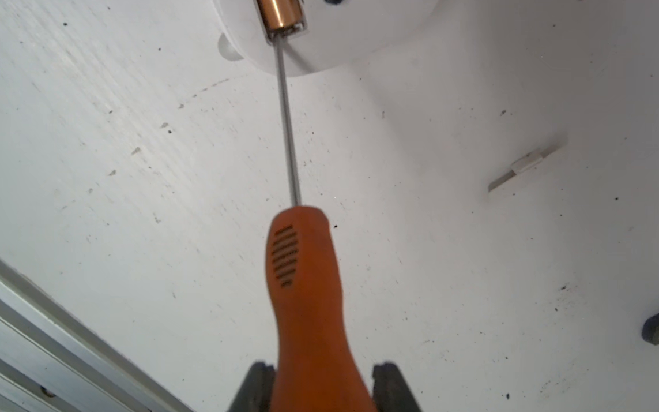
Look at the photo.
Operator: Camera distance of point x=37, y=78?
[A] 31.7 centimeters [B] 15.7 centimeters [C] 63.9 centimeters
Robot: [B]
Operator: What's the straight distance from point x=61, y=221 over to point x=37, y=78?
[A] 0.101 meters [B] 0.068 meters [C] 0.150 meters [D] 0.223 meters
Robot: [B]
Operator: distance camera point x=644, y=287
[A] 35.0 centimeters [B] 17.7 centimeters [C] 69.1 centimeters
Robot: [A]
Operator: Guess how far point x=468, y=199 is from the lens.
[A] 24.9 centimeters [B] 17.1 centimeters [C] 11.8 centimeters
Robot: [A]
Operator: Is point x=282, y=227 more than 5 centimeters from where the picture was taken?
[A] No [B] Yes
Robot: [B]
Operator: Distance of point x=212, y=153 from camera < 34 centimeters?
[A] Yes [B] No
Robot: [A]
